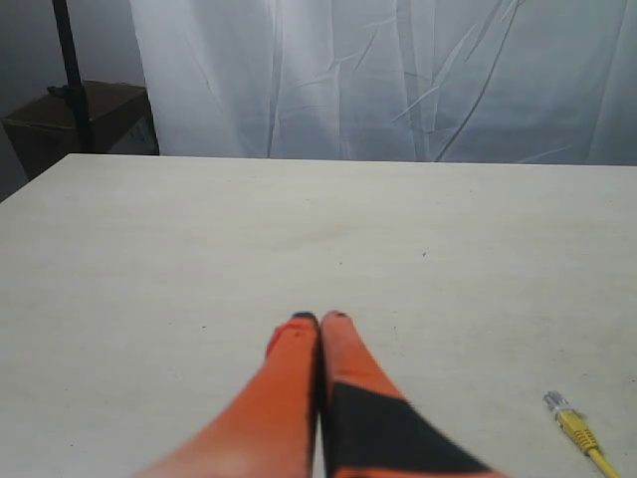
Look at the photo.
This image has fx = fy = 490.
What depth would a depth sensor at the camera report for point (x=612, y=67), in cm? Tell me briefly. 74.7 cm.
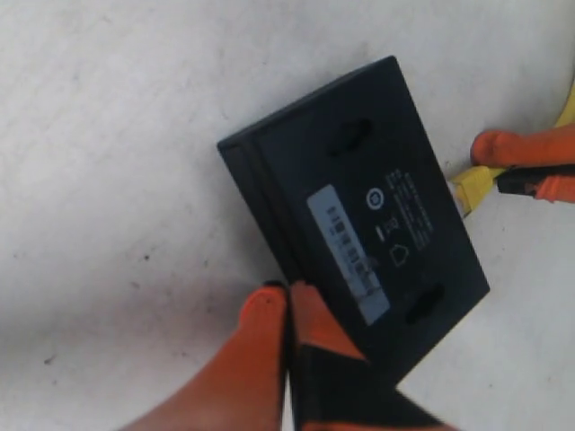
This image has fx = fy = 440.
What depth would a depth sensor at the camera report for point (x=145, y=33), in cm? Tell me briefly. 12.1 cm.
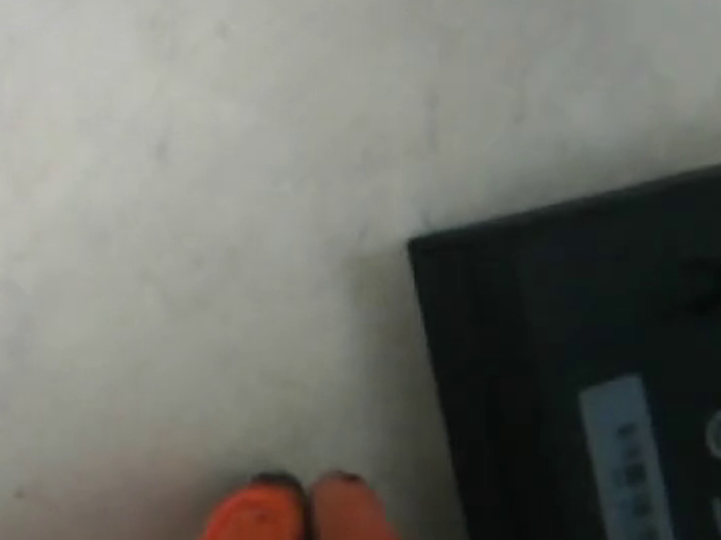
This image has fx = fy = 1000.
What depth would a depth sensor at the camera report for point (x=258, y=204), in cm? Tell me briefly. 13.2 cm.
